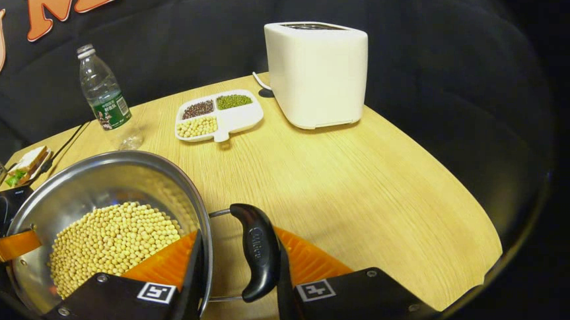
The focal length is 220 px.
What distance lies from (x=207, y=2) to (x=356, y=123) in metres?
0.55

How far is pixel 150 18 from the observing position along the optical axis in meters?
0.38

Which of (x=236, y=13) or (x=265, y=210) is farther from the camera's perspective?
(x=236, y=13)

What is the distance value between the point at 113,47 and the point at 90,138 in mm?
323

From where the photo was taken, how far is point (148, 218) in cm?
19.5

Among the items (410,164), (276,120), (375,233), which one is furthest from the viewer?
(276,120)

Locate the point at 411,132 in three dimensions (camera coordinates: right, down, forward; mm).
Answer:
(563, -112, 805)

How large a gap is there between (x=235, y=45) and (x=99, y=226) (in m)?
0.63

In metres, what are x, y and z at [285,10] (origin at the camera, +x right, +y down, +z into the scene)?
(0.037, -0.528, 0.519)

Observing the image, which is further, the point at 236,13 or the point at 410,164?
the point at 236,13

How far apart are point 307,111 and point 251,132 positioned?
0.335 feet

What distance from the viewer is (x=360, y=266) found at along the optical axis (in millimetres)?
173

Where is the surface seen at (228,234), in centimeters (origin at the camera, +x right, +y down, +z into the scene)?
(-5.4, 9.0, 20.4)

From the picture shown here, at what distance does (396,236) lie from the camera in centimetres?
19.3

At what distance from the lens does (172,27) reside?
1.415 ft

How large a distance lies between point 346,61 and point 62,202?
0.44 m

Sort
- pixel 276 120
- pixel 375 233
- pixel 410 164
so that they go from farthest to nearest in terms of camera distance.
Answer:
pixel 276 120, pixel 410 164, pixel 375 233

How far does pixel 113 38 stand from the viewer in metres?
0.36

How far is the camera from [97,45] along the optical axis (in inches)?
13.35

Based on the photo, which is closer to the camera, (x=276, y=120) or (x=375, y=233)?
(x=375, y=233)

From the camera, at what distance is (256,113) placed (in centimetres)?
35.8

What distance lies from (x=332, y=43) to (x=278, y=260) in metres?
0.27

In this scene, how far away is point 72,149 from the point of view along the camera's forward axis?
0.32 metres
